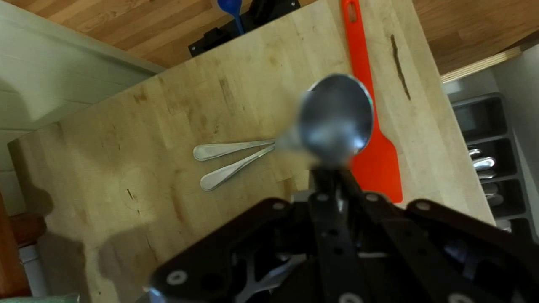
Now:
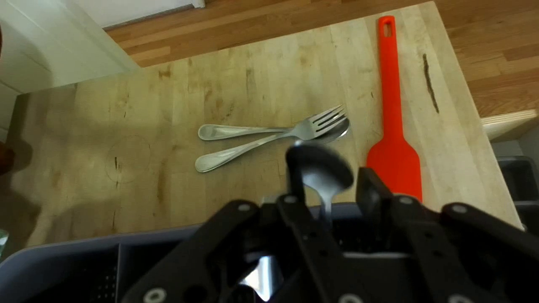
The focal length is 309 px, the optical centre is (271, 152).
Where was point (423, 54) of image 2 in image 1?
[391, 34]
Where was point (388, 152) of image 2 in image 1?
[368, 148]
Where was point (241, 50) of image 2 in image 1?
[207, 58]
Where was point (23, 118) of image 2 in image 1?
[25, 165]
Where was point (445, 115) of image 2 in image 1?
[416, 100]
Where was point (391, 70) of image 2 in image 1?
[361, 61]
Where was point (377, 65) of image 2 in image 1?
[347, 55]
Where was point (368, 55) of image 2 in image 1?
[336, 44]
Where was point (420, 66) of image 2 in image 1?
[389, 50]
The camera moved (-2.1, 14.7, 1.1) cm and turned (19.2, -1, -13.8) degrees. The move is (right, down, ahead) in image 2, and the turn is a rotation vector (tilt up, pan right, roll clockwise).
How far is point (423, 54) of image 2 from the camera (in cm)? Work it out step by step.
Same point in image 1: (391, 34)
Lens distortion: small
Without the rotation = (391, 34) rotated by (-19.2, 1, 13.8) degrees = (402, 172)
Disparity in y = 172 - 54 = 118 px
Pixels from centre = 172 - 152 = 20 px
Depth = (focal length * move down - pixels from centre * move ahead) / disparity = (309 * 14.7 - 20 * 1.1) / 118 = (4542.3 - 22) / 118 = 4520.3 / 118 = 38.3 cm
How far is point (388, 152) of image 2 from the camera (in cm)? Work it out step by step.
Same point in image 1: (368, 148)
Lens distortion: small
Without the rotation = (368, 148) rotated by (-19.2, 1, 13.8) degrees = (366, 281)
Disparity in y = 281 - 152 = 129 px
Pixels from centre = 281 - 152 = 129 px
Depth = (focal length * move down - pixels from centre * move ahead) / disparity = (309 * 14.7 - 129 * 1.1) / 129 = (4542.3 - 141.9) / 129 = 4400.4 / 129 = 34.1 cm
